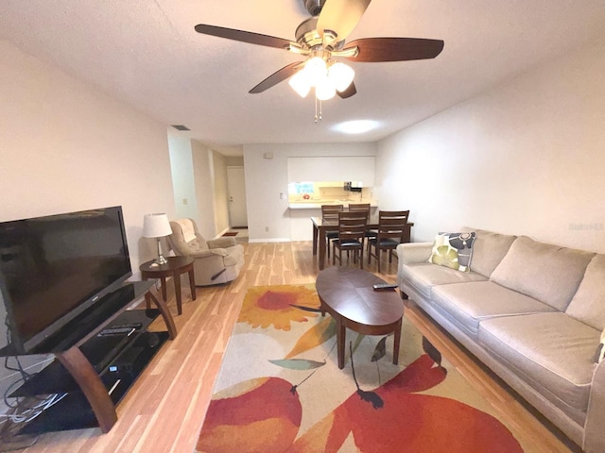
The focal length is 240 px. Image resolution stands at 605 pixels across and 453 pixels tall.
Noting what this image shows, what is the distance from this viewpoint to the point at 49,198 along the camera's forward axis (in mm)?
1843

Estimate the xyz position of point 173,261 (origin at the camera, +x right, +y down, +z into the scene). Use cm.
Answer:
(-148, 41, 279)

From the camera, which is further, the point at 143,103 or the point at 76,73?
the point at 143,103

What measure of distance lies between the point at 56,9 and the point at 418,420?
3033 millimetres

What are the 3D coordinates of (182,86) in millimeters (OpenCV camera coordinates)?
(-1127, -1323, 2291)

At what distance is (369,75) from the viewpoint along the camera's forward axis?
2.17 meters

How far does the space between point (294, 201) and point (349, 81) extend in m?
5.26

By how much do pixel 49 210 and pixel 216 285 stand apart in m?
1.97

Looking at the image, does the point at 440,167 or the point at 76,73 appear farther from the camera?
the point at 440,167

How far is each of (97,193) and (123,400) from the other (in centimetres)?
181

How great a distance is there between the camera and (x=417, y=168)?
413cm

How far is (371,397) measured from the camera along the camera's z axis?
1585mm

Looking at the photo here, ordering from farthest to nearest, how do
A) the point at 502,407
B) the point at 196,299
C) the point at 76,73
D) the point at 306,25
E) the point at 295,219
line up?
the point at 295,219
the point at 196,299
the point at 76,73
the point at 502,407
the point at 306,25

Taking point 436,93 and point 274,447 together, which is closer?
point 274,447

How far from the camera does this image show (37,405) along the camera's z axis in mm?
1522

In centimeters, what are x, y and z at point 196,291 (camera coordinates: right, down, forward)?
(-141, 86, 323)

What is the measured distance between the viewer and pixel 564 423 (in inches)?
48.3

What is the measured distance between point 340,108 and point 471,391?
3068 millimetres

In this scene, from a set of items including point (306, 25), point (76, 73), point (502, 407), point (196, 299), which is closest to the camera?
point (306, 25)

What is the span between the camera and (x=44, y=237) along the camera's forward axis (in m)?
1.45

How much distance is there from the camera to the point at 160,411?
5.04 feet

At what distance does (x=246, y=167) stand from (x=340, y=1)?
16.0ft

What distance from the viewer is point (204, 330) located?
7.78ft
